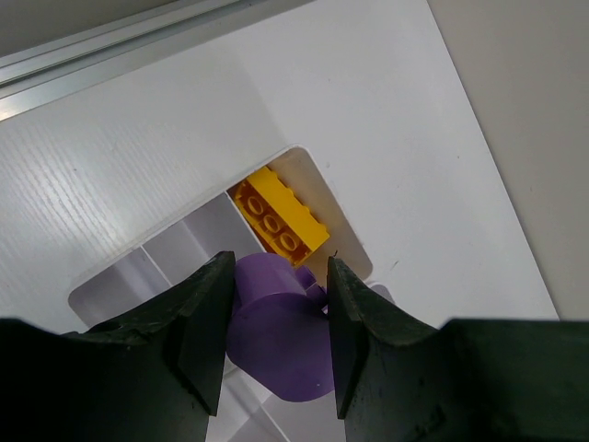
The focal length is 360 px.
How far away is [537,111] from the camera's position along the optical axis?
18.44 inches

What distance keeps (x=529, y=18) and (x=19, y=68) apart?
518 millimetres

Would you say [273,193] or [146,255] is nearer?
[273,193]

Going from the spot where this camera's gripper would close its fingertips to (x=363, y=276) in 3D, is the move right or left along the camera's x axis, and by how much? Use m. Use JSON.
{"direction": "right", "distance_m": 0.050}

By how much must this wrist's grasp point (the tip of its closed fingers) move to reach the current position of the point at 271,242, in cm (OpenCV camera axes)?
(-0.9, -0.5, 9.1)

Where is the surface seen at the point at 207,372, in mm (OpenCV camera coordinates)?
(-26, 44, 108)

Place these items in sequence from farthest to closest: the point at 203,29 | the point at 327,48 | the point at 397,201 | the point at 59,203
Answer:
the point at 397,201, the point at 327,48, the point at 203,29, the point at 59,203

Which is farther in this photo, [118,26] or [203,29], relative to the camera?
[203,29]

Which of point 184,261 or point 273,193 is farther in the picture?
point 184,261

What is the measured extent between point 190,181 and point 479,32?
0.424 metres

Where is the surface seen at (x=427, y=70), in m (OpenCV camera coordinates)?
(0.177, -0.205, 0.478)

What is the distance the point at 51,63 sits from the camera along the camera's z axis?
269 mm

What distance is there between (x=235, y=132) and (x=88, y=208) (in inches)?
5.41

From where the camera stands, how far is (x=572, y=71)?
1.373 ft

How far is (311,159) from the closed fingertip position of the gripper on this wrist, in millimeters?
80

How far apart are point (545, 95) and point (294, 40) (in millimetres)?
329

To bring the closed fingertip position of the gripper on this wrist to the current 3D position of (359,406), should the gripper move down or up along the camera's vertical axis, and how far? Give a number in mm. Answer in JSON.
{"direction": "down", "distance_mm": 24}

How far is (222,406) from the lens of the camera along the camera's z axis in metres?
0.302

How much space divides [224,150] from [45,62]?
14.6 cm

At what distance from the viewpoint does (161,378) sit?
72 mm

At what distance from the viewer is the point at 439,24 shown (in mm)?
494

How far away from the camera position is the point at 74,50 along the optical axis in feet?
0.912

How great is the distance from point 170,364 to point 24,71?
285mm

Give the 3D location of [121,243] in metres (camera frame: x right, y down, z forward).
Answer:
(-0.132, 0.015, 0.273)

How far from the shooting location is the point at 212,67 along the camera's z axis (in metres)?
0.322

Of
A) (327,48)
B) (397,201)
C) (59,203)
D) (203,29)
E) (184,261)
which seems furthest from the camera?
(397,201)

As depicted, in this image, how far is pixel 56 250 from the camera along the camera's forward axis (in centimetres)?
25.2
